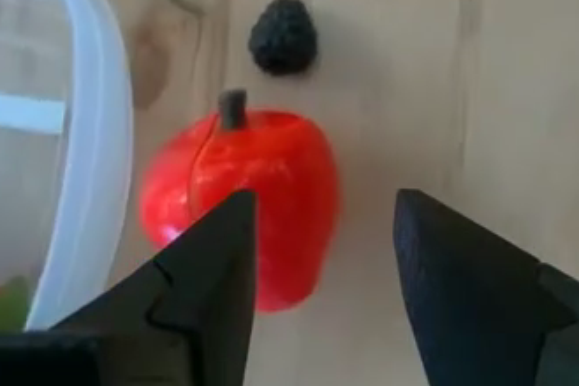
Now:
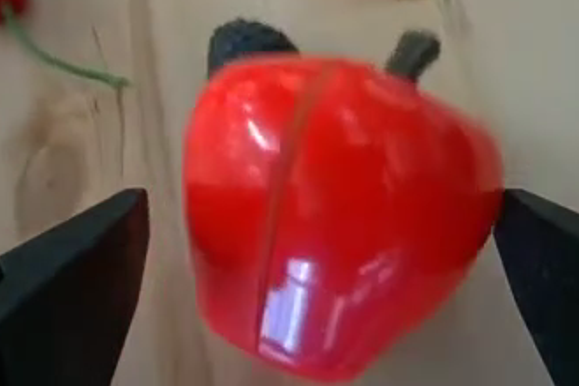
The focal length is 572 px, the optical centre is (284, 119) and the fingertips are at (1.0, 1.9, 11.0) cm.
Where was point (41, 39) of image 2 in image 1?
out of view
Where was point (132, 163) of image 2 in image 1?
[200, 71]
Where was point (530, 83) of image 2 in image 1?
[504, 88]
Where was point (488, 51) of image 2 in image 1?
[484, 52]
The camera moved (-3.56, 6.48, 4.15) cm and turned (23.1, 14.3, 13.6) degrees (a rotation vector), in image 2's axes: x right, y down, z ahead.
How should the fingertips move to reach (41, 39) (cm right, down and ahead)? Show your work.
Same point in image 1: out of view, so can't triangulate
Depth ≈ 15.7 cm
Right of the camera = (x − centre x) × depth ÷ focal length = (41 − 284) × 15.7 ÷ 572 = -6.7 cm
Down from the camera = (y − centre y) × depth ÷ focal length = (39 − 119) × 15.7 ÷ 572 = -2.2 cm
Offset = (right, down, depth) − fingertips = (-6.7, -2.2, 15.7) − (1.0, 1.9, 11.0) = (-7.7, -4.1, 4.7) cm
Would closing now pinch that exact spot? no
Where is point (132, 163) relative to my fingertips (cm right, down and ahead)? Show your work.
Same point in image 1: (200, 71)
Lens distortion: small
Corrected for the turn = (200, 71) rotated by (-23.1, -14.3, -13.6) degrees = (54, 356)
Disparity in y = 356 − 163 = 193 px
Pixels from centre = 356 − 119 = 237 px
Depth = (focal length × move down − pixels from centre × move ahead) ÷ disparity = (572 × 6.48 − 237 × 4.15) ÷ 193 = (3706.56 − 983.55) ÷ 193 = 2723.01 ÷ 193 = 14.1 cm
Right of the camera = (x − centre x) × depth ÷ focal length = (132 − 284) × 14.1 ÷ 572 = -3.7 cm
Down from the camera = (y − centre y) × depth ÷ focal length = (163 − 119) × 14.1 ÷ 572 = 1.1 cm
Offset = (right, down, depth) − fingertips = (-3.7, 1.1, 14.1) − (1.0, 1.9, 11.0) = (-4.7, -0.8, 3.1) cm
Would closing now pinch that exact spot? no
